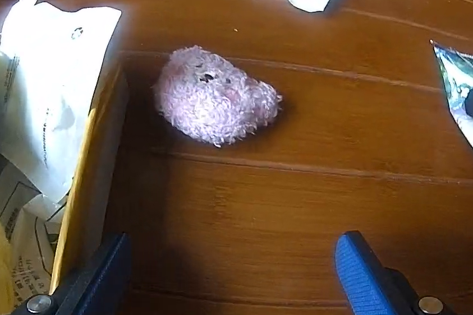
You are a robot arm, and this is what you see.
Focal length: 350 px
- Along the horizontal axis of the image, is the yellow-rimmed box at pixel (87, 160) left or right of the fluffy pink plush?
= left
- Is the fluffy pink plush too wide for gripper fingers that max out at 3cm?
= yep
- Against the yellow-rimmed box at pixel (87, 160), is the fluffy pink plush down or up in the picture?
= up
